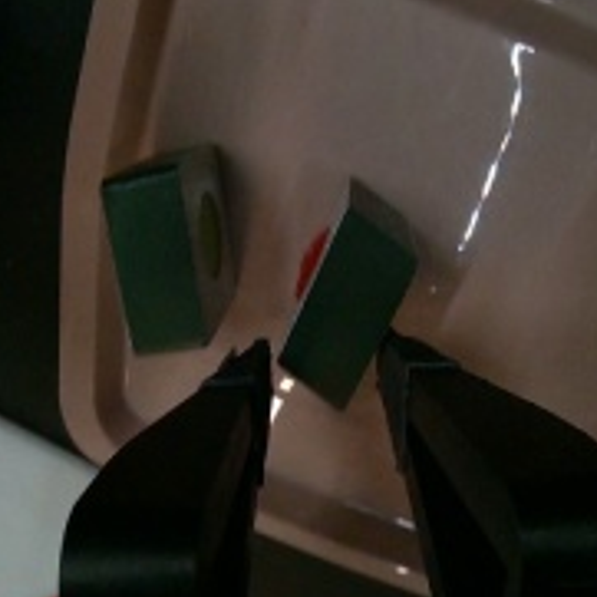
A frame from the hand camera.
The z-distance from the camera to pixel [559, 519] is 7.1 cm.
In this photo, of pixel [153, 311] and the pink tray seen at [532, 90], the more distant one is the pink tray seen at [532, 90].
From where the picture was taken, pixel [387, 291] is about 12.1 cm away.
